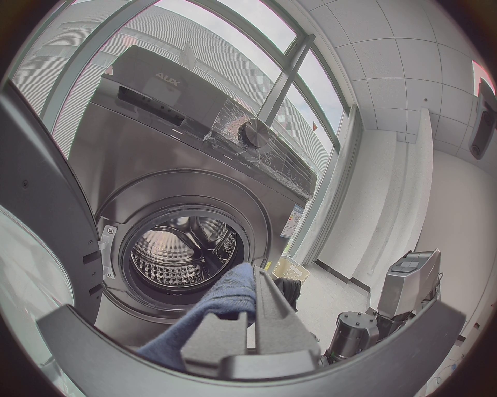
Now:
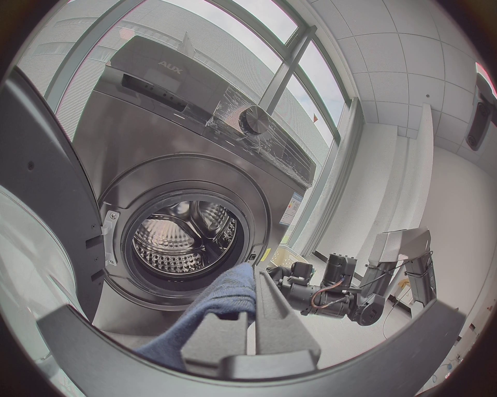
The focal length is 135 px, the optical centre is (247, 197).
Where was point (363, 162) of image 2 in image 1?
[363, 169]
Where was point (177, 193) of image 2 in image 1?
[175, 209]
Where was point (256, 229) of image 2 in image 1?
[257, 243]
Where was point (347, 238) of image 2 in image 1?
[349, 246]
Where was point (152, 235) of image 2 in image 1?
[151, 246]
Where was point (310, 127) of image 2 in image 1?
[309, 135]
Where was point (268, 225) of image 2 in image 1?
[269, 238]
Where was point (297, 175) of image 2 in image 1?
[297, 188]
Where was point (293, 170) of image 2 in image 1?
[293, 182]
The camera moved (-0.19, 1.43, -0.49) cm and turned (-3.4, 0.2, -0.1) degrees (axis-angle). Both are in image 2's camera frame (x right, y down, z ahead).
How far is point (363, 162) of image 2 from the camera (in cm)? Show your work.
Same point in image 1: (363, 169)
Lens distortion: too large to triangulate
Estimated depth ≈ 174.8 cm
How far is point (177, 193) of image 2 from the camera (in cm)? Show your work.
Same point in image 1: (175, 209)
Lens distortion: too large to triangulate
Estimated depth ≈ 23.1 cm
